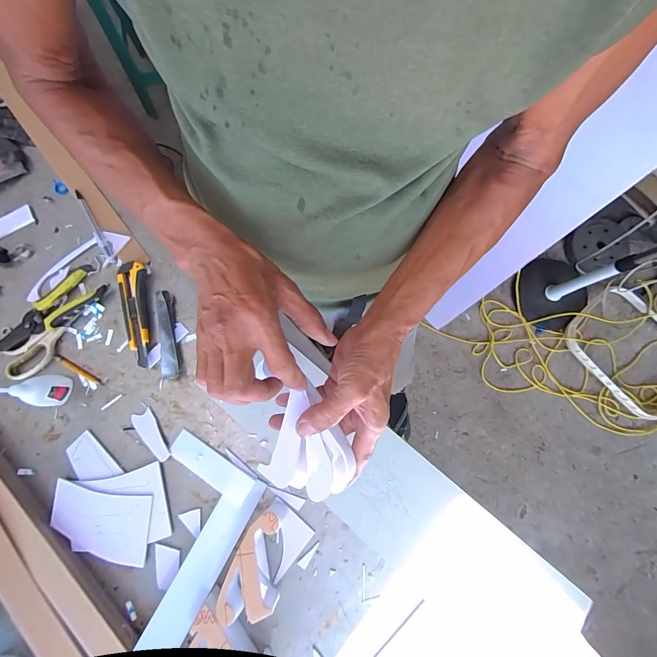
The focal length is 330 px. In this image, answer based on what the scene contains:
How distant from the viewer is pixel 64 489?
472 millimetres

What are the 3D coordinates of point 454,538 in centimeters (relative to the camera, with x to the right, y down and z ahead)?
(17.3, 29.0, 46.1)

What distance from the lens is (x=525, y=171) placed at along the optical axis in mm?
303

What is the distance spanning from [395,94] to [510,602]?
23.43 inches

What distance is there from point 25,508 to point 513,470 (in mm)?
1315

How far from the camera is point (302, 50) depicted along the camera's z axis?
7.62 inches

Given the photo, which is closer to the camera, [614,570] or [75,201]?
[75,201]

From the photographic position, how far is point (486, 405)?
48.21 inches

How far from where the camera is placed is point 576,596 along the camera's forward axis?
448mm

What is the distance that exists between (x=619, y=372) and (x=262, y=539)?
54.60 inches

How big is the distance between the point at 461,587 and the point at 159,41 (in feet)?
2.106

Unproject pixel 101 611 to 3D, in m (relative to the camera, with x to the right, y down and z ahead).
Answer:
(-0.302, 0.376, 0.443)

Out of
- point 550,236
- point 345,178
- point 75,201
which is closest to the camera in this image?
point 345,178

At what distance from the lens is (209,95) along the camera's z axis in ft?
0.749

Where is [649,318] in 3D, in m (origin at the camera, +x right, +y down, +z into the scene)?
(1.167, -0.035, 1.213)

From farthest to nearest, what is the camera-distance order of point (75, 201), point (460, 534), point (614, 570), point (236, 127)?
point (614, 570), point (75, 201), point (460, 534), point (236, 127)

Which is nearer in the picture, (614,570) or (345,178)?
(345,178)

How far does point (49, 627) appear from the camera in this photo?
42.2cm

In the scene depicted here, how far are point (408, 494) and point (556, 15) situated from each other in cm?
49.4

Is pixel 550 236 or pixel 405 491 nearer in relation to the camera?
pixel 405 491

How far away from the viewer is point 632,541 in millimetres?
1160

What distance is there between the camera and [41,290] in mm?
533

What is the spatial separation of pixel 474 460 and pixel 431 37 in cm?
125.7
